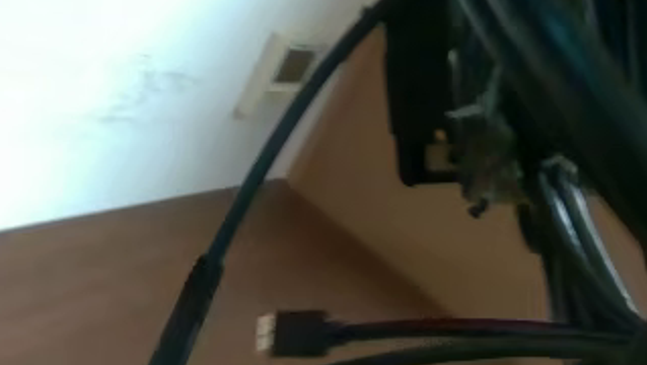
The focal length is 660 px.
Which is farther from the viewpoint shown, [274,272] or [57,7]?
[274,272]

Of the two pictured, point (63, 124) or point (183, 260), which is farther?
point (183, 260)

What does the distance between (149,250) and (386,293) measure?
36.5 cm

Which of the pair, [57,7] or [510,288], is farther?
[510,288]

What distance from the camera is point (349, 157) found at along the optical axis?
107.1cm

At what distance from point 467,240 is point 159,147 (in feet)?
1.565

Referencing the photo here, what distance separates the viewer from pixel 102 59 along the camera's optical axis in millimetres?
645

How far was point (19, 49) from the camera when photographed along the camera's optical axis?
0.561m

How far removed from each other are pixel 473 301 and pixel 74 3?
0.703m

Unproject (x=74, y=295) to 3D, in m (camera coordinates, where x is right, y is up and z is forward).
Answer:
(-0.247, -0.112, 0.647)

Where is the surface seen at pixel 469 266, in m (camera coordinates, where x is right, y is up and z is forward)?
(0.222, -0.129, 1.000)

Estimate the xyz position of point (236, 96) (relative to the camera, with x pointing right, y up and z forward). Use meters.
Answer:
(-0.114, 0.112, 0.867)

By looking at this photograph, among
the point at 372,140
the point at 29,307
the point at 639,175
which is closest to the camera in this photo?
the point at 639,175

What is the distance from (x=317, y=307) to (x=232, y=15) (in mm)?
377

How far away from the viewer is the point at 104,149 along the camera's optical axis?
2.383ft

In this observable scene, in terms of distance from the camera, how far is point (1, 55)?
0.551m

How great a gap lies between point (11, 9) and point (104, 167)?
0.243 m

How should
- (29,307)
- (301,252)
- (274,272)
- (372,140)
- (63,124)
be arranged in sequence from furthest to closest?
1. (372,140)
2. (301,252)
3. (274,272)
4. (63,124)
5. (29,307)

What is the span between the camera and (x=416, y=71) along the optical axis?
0.207 metres

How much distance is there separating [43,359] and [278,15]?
490 millimetres

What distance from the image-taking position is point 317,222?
105.6 centimetres

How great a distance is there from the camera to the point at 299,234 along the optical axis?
99.0cm

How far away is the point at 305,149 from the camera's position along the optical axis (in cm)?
111.3
